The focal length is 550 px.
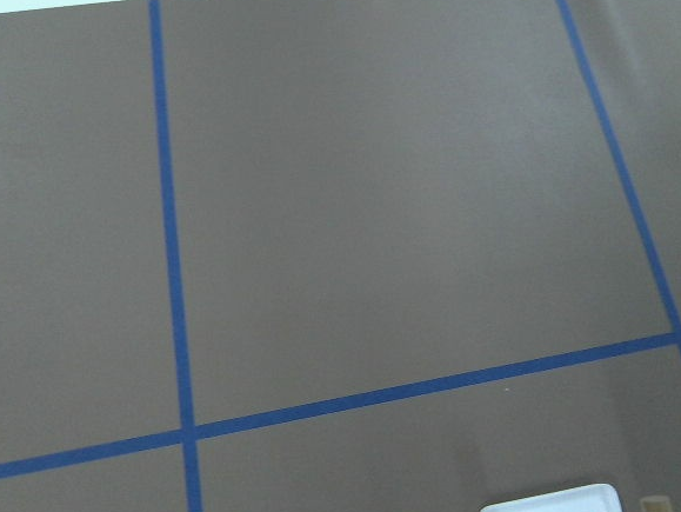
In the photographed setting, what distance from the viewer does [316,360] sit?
1.378 ft

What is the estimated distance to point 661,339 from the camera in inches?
17.65

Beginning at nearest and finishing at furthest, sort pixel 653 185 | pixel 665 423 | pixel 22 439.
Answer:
pixel 22 439
pixel 665 423
pixel 653 185

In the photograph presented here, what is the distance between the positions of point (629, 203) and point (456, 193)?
15.8 cm

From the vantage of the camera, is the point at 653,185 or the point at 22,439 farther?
the point at 653,185

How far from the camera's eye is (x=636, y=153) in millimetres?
504

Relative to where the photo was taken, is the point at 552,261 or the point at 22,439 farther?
the point at 552,261

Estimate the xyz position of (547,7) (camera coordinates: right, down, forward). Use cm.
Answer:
(20.8, -24.9, 55.1)

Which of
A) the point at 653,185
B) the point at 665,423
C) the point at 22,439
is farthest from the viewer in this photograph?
the point at 653,185

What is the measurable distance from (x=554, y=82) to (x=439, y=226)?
0.19 m

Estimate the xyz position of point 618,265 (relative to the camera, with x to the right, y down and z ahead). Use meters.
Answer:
(0.238, 0.008, 0.466)

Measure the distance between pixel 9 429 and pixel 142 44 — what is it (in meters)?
0.34

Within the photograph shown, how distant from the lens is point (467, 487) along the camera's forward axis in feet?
1.31

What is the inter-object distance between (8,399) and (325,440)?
0.23 metres

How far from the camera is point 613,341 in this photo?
0.44m

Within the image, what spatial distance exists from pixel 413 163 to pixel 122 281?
260 mm

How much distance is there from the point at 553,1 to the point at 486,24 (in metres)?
0.08

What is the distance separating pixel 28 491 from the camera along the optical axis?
0.38 metres

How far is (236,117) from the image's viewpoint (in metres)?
0.48

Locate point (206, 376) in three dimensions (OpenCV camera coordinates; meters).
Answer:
(-0.100, 0.090, 0.410)

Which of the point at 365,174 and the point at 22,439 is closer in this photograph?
the point at 22,439

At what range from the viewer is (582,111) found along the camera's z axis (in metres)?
0.52

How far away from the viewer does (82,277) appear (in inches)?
16.78
